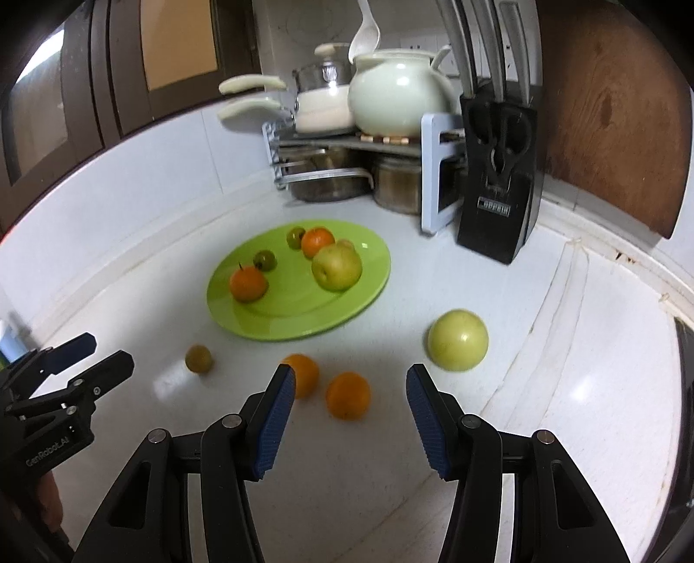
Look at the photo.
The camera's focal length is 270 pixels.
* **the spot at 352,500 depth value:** 137 mm
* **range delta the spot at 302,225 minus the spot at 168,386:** 168 mm
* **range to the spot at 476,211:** 292 mm
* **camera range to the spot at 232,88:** 347 mm
